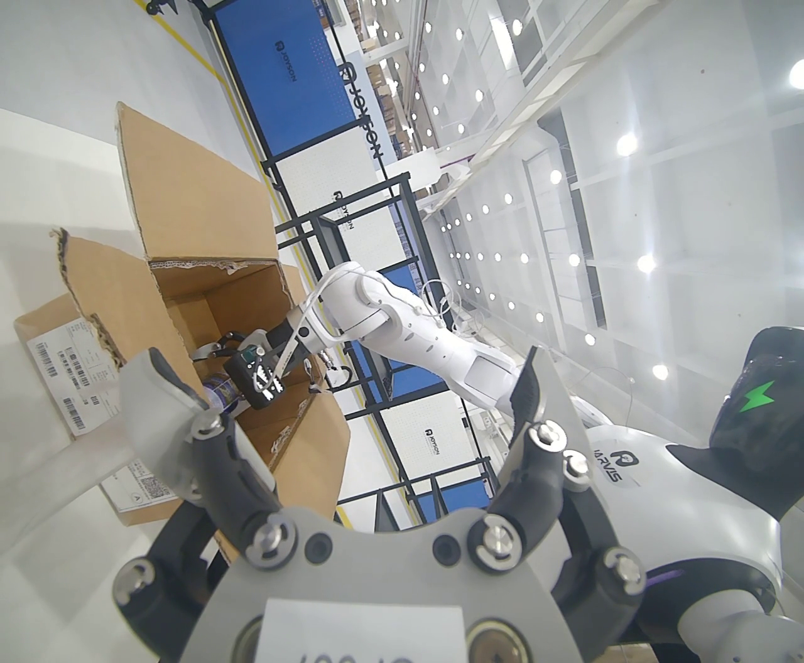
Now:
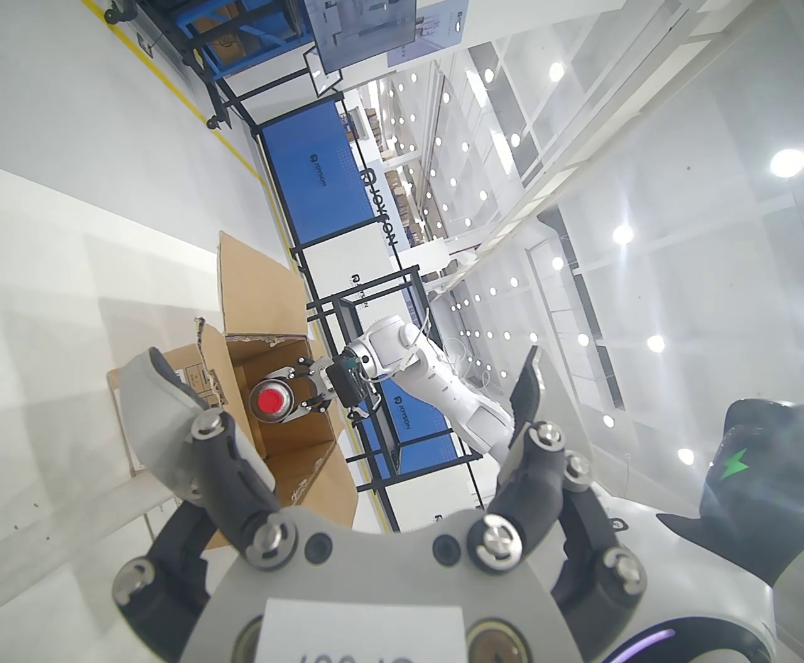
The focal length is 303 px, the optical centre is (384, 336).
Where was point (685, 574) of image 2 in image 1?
[696, 511]
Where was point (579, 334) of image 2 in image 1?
[570, 255]
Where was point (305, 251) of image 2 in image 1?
[279, 164]
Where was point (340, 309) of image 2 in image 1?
[320, 229]
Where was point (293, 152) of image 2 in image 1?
[253, 39]
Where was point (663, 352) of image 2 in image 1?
[652, 272]
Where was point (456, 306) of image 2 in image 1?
[446, 227]
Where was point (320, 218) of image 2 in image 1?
[291, 123]
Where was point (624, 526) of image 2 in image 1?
[634, 460]
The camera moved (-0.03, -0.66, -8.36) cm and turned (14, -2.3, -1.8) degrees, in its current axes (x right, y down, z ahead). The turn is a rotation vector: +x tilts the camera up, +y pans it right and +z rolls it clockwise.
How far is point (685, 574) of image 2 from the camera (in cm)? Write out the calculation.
In image 1: (696, 511)
Lens distortion: too large to triangulate
Depth by eye ~ 33.8 cm
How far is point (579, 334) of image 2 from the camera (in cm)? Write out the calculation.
In image 1: (570, 255)
Lens distortion: small
Without the rotation = (570, 255) rotated by (-14, 2.3, 1.8) degrees = (582, 336)
Shift in x = 582 - 579 = 3 px, too small to triangulate
Depth by eye ~ 505.6 cm
